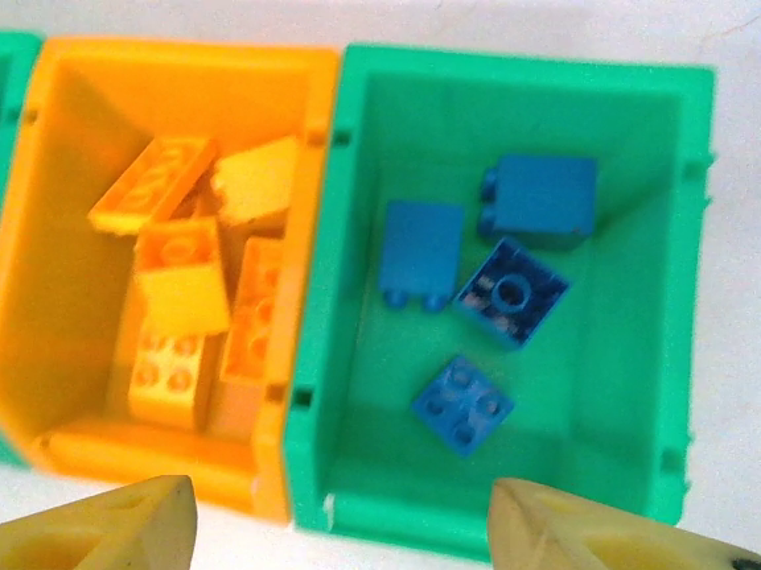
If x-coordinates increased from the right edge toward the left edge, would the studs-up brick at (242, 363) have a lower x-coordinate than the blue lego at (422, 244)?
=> no
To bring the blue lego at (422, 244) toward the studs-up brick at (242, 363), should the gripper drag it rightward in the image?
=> no
